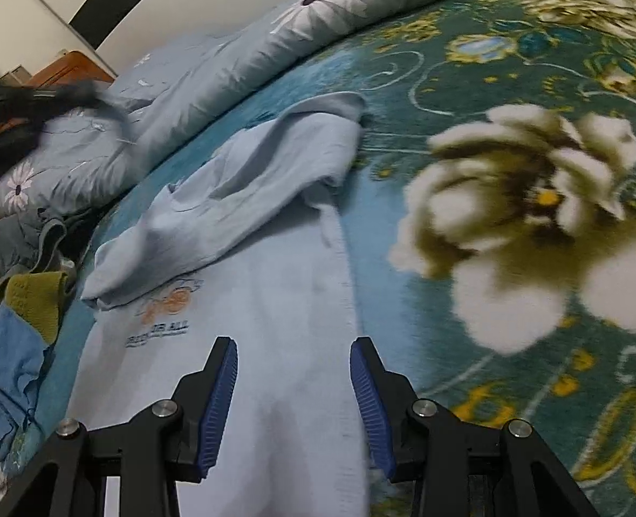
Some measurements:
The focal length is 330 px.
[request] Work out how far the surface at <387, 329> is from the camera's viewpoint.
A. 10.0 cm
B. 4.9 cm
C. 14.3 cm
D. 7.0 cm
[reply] C
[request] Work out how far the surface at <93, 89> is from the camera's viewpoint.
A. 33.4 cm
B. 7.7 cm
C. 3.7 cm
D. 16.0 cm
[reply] D
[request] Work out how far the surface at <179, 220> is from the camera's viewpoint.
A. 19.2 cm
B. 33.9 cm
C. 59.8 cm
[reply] B
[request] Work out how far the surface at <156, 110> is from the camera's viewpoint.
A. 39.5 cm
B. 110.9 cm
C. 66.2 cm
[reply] C
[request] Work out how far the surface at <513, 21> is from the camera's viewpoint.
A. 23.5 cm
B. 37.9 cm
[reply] A
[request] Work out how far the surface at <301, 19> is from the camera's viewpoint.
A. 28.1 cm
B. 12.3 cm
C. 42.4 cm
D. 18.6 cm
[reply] C
